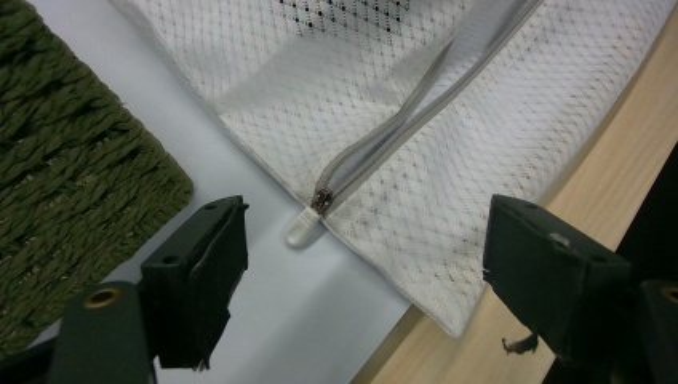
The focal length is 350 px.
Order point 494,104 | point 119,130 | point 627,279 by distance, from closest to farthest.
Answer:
1. point 627,279
2. point 119,130
3. point 494,104

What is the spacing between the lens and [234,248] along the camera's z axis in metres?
0.089

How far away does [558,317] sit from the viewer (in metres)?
0.070

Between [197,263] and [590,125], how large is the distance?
0.653 ft

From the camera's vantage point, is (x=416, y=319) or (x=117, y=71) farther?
(x=117, y=71)

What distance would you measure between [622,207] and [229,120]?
214 mm

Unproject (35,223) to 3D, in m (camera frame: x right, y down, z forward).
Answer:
(-0.100, 0.011, 0.114)

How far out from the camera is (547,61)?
20.4 cm

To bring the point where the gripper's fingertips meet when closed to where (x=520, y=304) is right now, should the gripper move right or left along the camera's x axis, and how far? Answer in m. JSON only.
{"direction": "right", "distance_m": 0.033}

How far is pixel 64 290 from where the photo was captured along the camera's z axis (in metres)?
0.135

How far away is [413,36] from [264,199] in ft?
0.404

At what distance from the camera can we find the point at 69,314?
2.31 inches

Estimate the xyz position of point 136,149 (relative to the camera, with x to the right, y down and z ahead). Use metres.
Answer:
(-0.074, -0.015, 0.127)

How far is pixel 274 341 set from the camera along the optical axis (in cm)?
14.5

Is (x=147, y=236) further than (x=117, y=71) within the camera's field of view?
No

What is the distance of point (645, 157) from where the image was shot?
195 mm

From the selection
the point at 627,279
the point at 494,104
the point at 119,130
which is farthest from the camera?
the point at 494,104

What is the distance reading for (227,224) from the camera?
85mm

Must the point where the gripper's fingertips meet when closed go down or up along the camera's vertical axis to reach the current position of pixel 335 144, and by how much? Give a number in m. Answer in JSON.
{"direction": "up", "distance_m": 0.030}

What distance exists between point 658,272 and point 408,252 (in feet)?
0.423

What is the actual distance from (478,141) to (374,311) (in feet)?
0.328

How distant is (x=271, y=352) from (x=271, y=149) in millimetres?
95

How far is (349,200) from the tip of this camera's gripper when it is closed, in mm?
45

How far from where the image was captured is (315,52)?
19.0 centimetres

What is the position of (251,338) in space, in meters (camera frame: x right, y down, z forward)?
(-0.036, 0.062, 0.145)

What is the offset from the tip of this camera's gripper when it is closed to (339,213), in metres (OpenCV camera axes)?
(-0.010, 0.003, 0.044)
